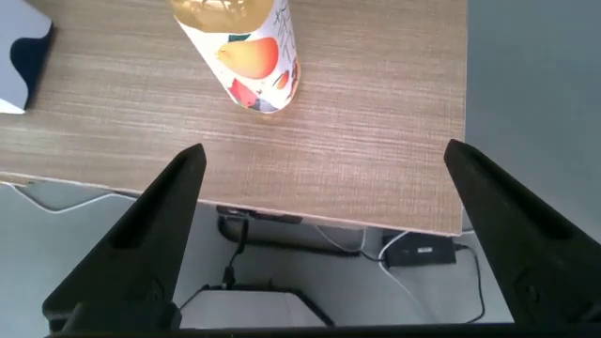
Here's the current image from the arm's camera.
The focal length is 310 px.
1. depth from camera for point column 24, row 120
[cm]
31.9 centimetres, roughly.
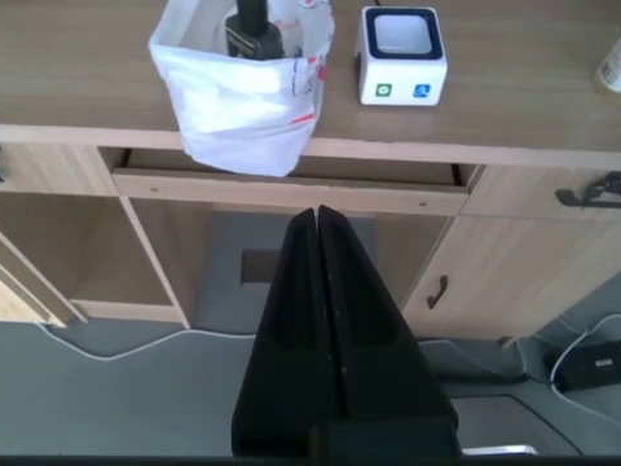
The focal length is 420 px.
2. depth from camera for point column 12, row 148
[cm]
54.3 centimetres, roughly.
